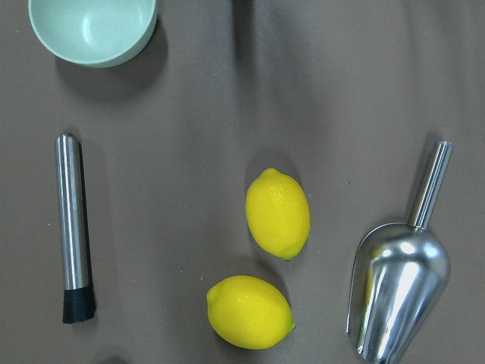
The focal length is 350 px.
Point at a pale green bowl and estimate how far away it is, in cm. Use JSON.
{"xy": [92, 33], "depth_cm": 40.7}
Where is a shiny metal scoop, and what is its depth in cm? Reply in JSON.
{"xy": [402, 265], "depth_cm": 35.7}
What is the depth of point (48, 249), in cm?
40.2
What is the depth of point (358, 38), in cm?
39.8
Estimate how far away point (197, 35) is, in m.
0.41
